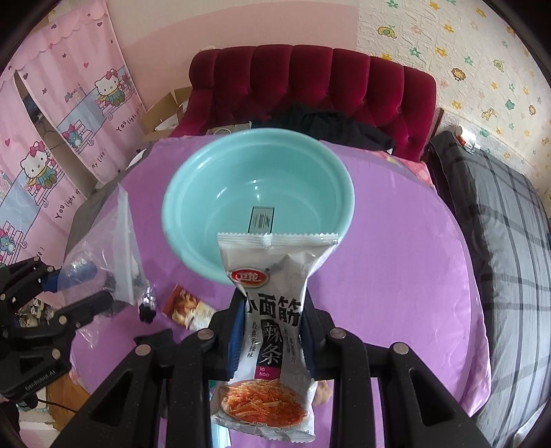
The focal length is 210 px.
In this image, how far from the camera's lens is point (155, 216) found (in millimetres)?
379

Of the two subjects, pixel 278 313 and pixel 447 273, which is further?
pixel 447 273

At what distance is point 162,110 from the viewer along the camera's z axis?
3.268ft

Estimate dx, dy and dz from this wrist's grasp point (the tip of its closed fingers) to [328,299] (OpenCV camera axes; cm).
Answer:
(8.0, 5.0, 16.0)

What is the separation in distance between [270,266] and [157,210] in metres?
0.369

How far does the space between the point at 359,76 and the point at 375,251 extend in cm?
84.2

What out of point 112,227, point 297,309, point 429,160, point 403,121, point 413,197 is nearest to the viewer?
point 297,309

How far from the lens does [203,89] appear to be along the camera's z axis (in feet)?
2.811

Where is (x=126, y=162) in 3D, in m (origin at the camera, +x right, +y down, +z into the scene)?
(-0.973, -0.510, 1.109)

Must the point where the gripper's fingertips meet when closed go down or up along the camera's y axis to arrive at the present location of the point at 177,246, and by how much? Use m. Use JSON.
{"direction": "up", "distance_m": 0.027}

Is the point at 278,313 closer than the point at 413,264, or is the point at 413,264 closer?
the point at 278,313

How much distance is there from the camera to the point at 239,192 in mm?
381

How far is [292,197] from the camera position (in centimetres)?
36.9

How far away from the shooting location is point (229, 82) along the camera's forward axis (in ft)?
2.660

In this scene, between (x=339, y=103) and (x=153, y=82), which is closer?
(x=339, y=103)

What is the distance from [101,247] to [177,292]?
0.632 feet

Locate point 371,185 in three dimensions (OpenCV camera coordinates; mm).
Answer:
(197, -104, 375)

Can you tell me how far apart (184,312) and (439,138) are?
1377 mm

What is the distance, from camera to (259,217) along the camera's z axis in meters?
0.361

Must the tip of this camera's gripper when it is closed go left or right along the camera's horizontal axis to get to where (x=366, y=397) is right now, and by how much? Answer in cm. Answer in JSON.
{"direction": "right", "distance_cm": 2.6}

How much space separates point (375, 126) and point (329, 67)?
349 millimetres

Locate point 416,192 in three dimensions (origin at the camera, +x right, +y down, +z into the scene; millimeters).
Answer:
(297, -95, 355)

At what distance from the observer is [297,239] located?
0.107m

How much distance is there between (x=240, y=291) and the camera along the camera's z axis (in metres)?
0.111

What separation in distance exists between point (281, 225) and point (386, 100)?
854mm

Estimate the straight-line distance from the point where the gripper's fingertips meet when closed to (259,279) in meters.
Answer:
0.026

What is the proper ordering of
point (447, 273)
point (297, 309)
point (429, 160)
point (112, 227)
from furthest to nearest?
point (429, 160), point (447, 273), point (112, 227), point (297, 309)
